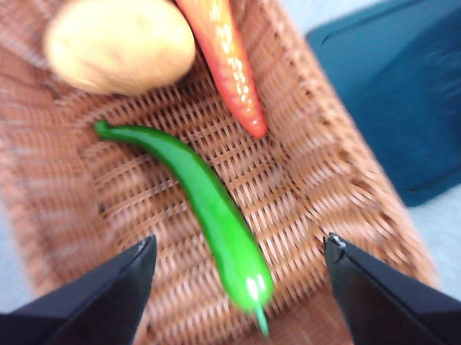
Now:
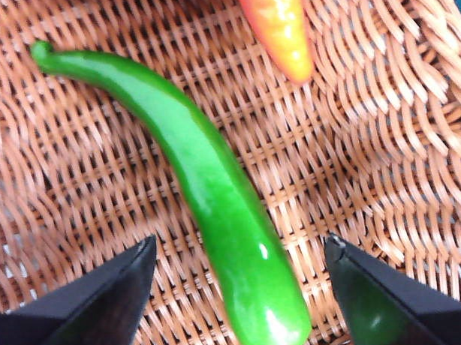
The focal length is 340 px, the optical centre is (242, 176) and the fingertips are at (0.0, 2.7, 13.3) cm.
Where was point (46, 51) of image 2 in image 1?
[104, 126]
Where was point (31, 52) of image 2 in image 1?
[94, 127]
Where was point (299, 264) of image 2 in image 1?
[266, 252]
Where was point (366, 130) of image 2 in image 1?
[300, 165]
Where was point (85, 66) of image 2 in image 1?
[129, 134]
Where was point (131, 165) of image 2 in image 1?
[155, 194]
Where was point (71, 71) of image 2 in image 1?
[120, 138]
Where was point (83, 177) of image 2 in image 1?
[124, 203]
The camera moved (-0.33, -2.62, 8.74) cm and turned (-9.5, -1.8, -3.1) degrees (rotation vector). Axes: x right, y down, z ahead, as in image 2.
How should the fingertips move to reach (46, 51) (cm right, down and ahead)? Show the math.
Match in image 1: (104, 126)
Lens distortion: small
With the camera's turn undone = (104, 126) rotated by (9.5, 1.8, 3.1) degrees = (115, 60)
Shift in x = 115 - 46 = 69 px
Pixels from centre = 115 - 242 = -127 px
Depth = (focal length · move right - pixels from centre · move ahead) / shift = (340 · (-0.33) - (-127) · 8.74) / 69 = (-112.2 - (-1109.98)) / 69 = 997.78 / 69 = 14.5 cm
Right of the camera = (x - centre x) · depth / focal length = (46 - 242) · 14.5 / 340 = -8.4 cm
Down from the camera = (y - centre y) · depth / focal length = (51 - 176) · 14.5 / 340 = -5.3 cm
Offset = (right, down, depth) - fingertips = (-8.4, -5.3, 14.5) - (0.0, 2.7, 13.3) = (-8.4, -8.0, 1.2) cm
Is that point where the fingertips would close? no
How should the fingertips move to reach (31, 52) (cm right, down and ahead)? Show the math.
Match in image 1: (94, 127)
Lens distortion: small
With the camera's turn undone = (94, 127) rotated by (9.5, 1.8, 3.1) degrees = (105, 61)
Shift in x = 105 - 31 = 74 px
Pixels from centre = 105 - 242 = -137 px
Depth = (focal length · move right - pixels from centre · move ahead) / shift = (340 · (-0.33) - (-137) · 8.74) / 74 = (-112.2 - (-1197.38)) / 74 = 1085.18 / 74 = 14.7 cm
Right of the camera = (x - centre x) · depth / focal length = (31 - 242) · 14.7 / 340 = -9.1 cm
Down from the camera = (y - centre y) · depth / focal length = (52 - 176) · 14.7 / 340 = -5.4 cm
Offset = (right, down, depth) - fingertips = (-9.1, -5.4, 14.7) - (0.0, 2.7, 13.3) = (-9.1, -8.1, 1.4) cm
Is that point where the fingertips would close? no
